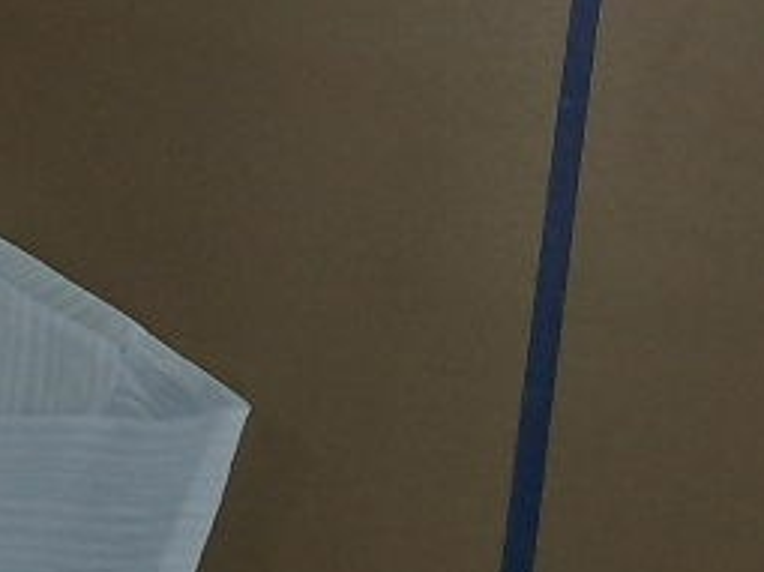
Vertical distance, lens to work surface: 46 centimetres
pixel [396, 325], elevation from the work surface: 0 centimetres
